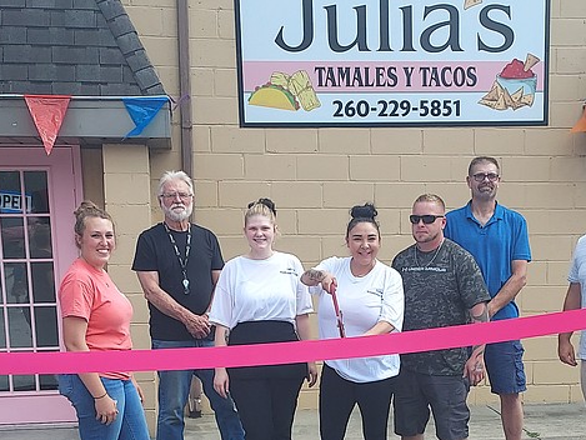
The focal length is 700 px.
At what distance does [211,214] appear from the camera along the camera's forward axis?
18.4 feet

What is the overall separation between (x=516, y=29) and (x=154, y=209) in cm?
326

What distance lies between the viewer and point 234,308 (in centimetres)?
358

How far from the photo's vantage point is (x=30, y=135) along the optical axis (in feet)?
15.8

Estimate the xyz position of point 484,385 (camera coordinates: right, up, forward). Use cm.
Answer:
(161, -140, 583)

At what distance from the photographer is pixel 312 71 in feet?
18.4

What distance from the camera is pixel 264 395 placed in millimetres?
3546

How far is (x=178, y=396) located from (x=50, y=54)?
251 cm

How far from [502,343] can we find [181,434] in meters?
1.93

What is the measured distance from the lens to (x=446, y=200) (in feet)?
18.9

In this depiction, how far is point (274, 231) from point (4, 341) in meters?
2.97

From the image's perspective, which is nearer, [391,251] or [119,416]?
[119,416]

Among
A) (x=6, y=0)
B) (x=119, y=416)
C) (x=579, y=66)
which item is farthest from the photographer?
(x=579, y=66)

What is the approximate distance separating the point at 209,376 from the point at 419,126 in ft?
8.97

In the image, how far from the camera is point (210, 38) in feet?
18.2

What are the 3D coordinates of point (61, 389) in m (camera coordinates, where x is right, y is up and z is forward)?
(-1.05, -0.78, 3.16)

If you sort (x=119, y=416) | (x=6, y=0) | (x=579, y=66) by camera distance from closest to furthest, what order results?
(x=119, y=416) < (x=6, y=0) < (x=579, y=66)

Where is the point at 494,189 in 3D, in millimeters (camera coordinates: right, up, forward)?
(1132, 167, 3962)

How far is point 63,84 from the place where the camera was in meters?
4.82

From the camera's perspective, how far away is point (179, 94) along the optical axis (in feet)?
18.1

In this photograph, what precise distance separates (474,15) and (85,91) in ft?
10.1

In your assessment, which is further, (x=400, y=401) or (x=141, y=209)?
(x=141, y=209)

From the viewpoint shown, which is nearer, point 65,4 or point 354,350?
point 354,350
